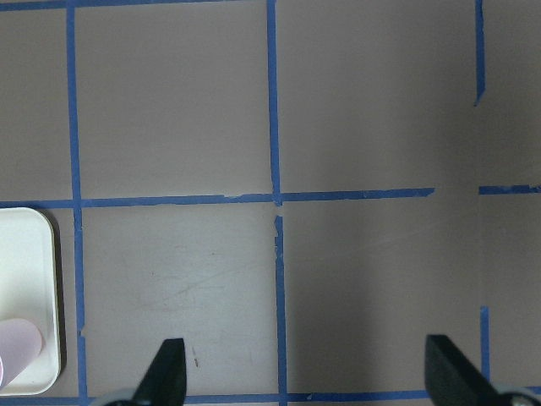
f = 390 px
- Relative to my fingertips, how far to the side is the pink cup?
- 29.3 cm to the left.
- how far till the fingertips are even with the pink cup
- Approx. 25.7 cm.
